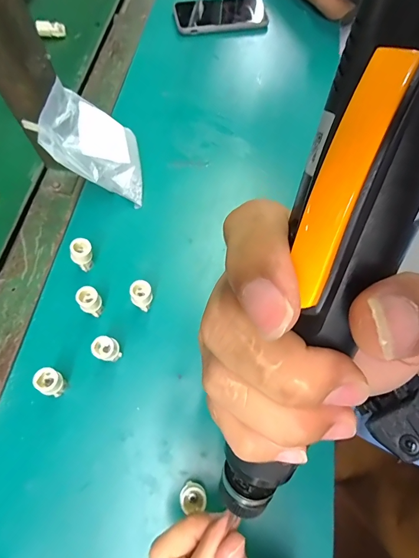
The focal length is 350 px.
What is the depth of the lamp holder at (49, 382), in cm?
30.7
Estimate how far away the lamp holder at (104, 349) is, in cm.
32.1
